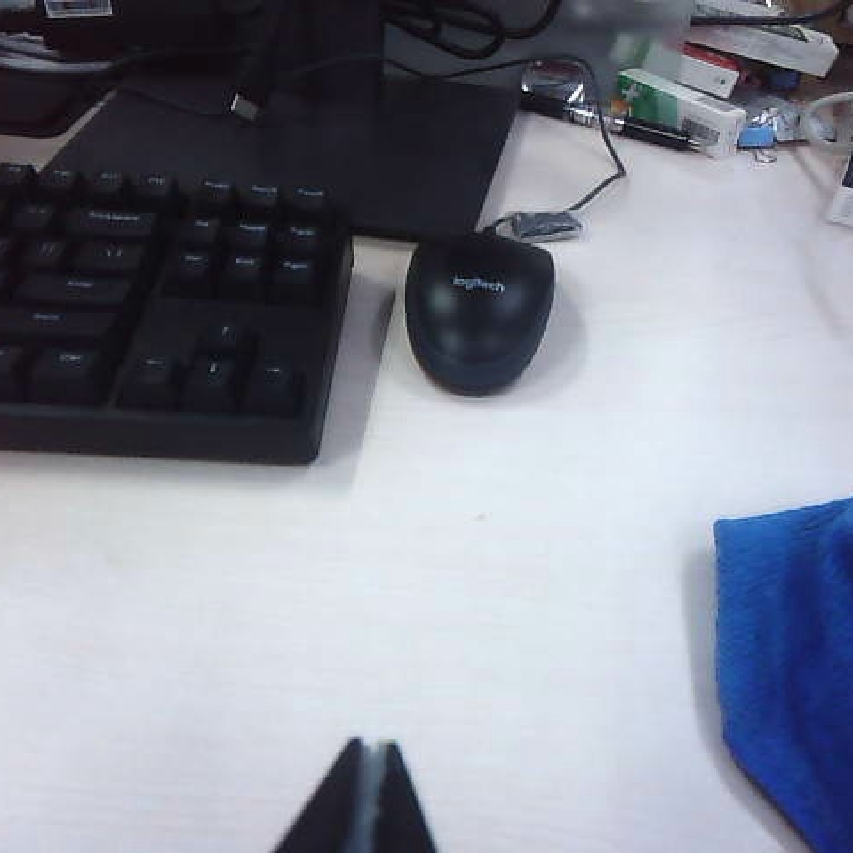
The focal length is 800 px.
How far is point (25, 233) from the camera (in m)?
0.308
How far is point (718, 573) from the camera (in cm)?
24.1
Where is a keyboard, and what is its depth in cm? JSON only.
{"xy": [57, 310], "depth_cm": 28.0}
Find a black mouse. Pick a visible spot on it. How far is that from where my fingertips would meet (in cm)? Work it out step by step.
Where the fingertips would meet: at (371, 752), depth ≈ 9.5 cm
Black mouse: at (480, 288), depth ≈ 31.3 cm
Forward = object depth - fingertip depth = 31.3 - 9.5 = 21.8 cm
Right of the fingertips ≈ 2.1 cm
Down from the fingertips ≈ -9.2 cm
Total distance = √(forward² + right² + down²) = √(21.8² + 2.1² + (-9.2)²) = 23.8 cm
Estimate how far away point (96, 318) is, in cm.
27.6
